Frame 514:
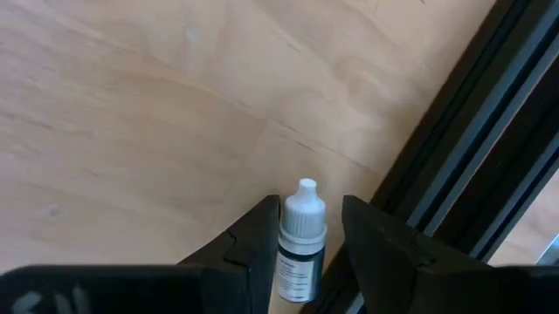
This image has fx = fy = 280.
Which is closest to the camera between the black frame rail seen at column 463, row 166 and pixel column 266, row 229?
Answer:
pixel column 266, row 229
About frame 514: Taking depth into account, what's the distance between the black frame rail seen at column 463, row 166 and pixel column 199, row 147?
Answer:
roughly 10.7 centimetres
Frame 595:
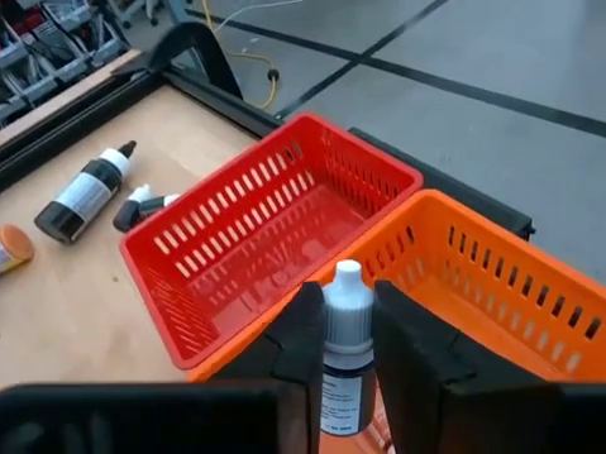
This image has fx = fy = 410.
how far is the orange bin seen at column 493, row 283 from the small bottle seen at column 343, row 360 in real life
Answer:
roughly 12.1 centimetres
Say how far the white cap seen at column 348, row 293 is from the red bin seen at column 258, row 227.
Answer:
roughly 20.4 centimetres
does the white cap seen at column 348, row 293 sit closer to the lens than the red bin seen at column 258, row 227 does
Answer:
yes
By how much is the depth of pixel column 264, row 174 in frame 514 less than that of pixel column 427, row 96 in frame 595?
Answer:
160.3 centimetres
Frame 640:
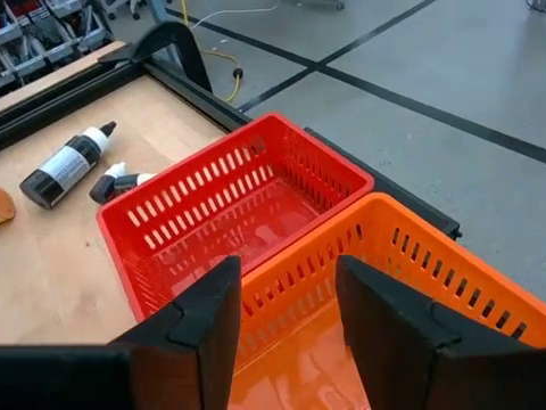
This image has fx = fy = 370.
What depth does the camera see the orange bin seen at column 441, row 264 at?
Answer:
roughly 18.4 centimetres
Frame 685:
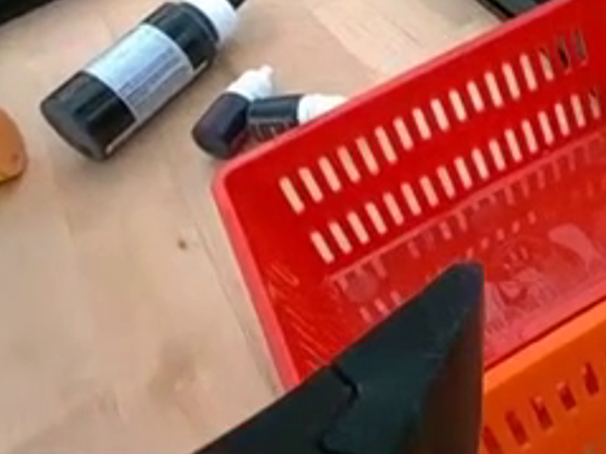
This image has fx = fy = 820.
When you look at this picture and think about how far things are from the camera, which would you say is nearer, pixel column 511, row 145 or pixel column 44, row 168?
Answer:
pixel column 511, row 145
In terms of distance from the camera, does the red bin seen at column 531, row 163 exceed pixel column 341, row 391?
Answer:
yes
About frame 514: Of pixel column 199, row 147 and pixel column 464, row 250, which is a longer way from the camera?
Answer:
pixel column 464, row 250
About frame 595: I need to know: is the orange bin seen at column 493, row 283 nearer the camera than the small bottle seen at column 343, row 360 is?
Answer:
no
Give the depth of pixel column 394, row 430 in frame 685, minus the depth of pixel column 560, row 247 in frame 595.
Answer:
-104.7 centimetres
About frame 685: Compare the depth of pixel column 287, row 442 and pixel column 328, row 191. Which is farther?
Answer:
pixel column 328, row 191
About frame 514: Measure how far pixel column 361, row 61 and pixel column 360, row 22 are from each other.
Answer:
roughly 1.3 centimetres
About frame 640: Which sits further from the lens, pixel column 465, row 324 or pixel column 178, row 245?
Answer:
pixel column 178, row 245
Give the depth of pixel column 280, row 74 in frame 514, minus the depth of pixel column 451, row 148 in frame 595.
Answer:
-138.0 centimetres
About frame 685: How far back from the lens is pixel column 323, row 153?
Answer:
roughly 27.3 centimetres
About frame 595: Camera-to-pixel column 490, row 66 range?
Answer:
roughly 170.5 centimetres
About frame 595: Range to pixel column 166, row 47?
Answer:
roughly 50.0 centimetres
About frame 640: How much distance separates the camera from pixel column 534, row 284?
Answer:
roughly 105.2 centimetres
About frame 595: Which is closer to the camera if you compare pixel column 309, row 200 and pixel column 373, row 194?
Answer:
pixel column 373, row 194
